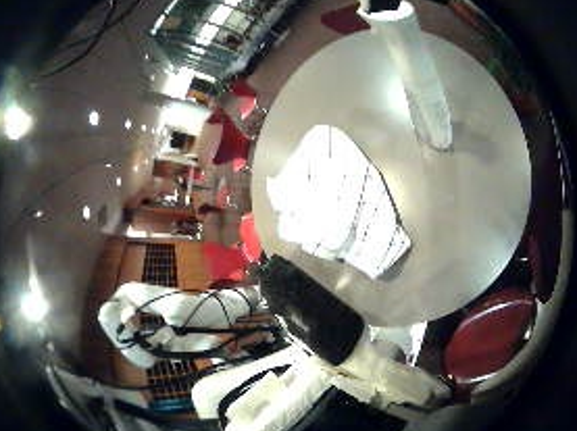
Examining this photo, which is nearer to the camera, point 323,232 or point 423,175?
point 423,175

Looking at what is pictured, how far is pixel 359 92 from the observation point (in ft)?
1.17

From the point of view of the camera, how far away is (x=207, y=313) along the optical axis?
0.34 metres

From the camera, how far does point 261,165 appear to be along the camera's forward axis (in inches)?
28.56

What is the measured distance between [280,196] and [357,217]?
0.28 m

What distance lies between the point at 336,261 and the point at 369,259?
0.297ft

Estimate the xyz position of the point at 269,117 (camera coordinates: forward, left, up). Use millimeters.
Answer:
(732, 93, 500)

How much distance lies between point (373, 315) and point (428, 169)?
32.5cm

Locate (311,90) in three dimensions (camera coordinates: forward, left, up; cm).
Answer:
(51.2, -8.9, 48.2)

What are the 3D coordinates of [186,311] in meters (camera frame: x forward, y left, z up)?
(0.300, 0.246, -0.230)

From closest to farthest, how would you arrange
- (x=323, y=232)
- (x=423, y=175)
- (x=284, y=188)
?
(x=423, y=175) → (x=323, y=232) → (x=284, y=188)

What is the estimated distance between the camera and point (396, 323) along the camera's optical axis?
0.24m

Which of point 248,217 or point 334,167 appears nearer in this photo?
point 334,167

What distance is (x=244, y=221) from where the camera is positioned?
4.830ft

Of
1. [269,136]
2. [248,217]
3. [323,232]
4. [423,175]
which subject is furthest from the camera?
[248,217]

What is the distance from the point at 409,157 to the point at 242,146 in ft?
5.27

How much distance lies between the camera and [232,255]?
1.37 meters

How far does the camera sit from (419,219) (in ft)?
0.82

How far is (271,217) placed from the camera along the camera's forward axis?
60.6 cm

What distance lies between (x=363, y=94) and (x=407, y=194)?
11.90 inches

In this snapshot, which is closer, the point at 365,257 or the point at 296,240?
the point at 365,257

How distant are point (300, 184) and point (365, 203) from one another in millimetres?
204

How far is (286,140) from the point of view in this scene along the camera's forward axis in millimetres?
592
